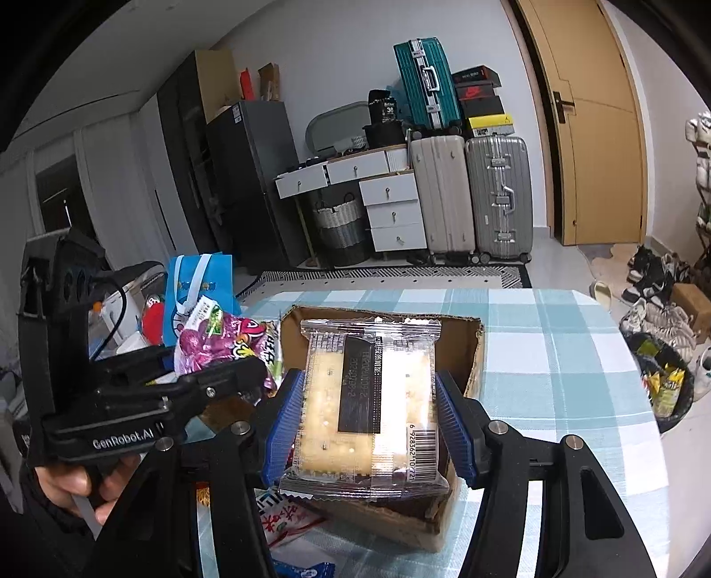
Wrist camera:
Between the spot at (250, 237) and the spot at (595, 218), the one closer to the camera is the spot at (595, 218).
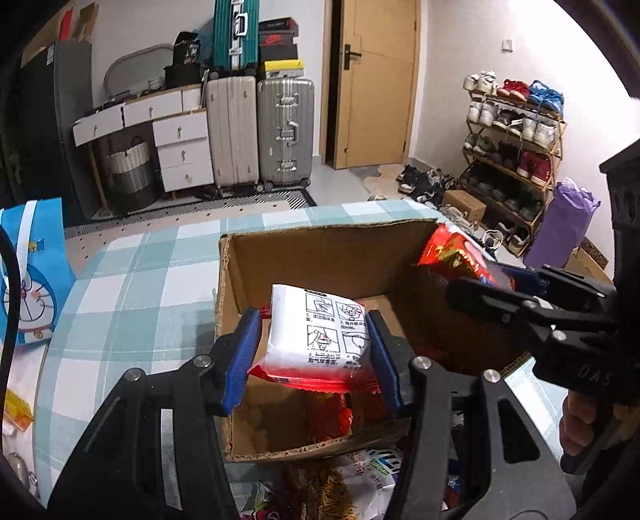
Between the spot at (198, 125) and the spot at (485, 282), the one closer to the camera is the spot at (485, 282).
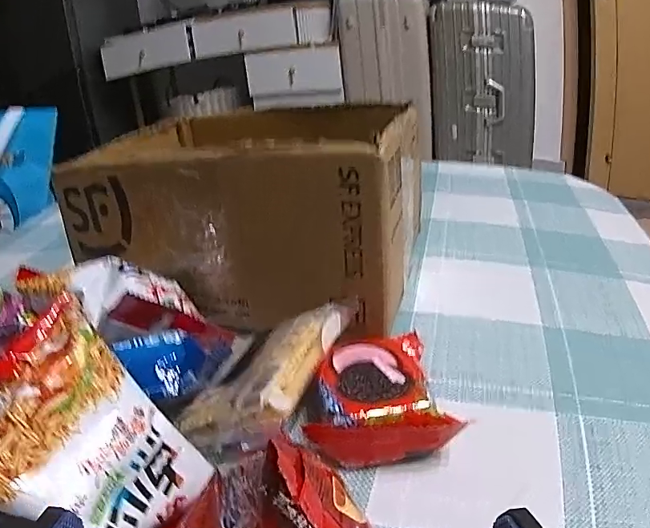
Between the spot at (647, 131) and the spot at (527, 338), the one closer to the camera is the spot at (527, 338).
